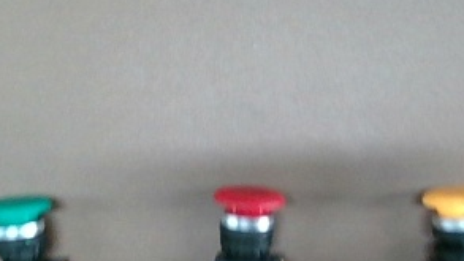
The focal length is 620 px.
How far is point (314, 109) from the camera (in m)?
0.342
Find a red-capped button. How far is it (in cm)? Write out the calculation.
Location: (243, 201)
Edges: (216, 200), (285, 200)
Size in the image = 285 - 216 = 69 px
Physical size ≈ 3.7 cm
Distance from the camera = focal length · physical size / size in the image = 620 · 3.7 / 69 = 33.2 cm
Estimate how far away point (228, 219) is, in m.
0.329
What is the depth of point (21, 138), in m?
0.352
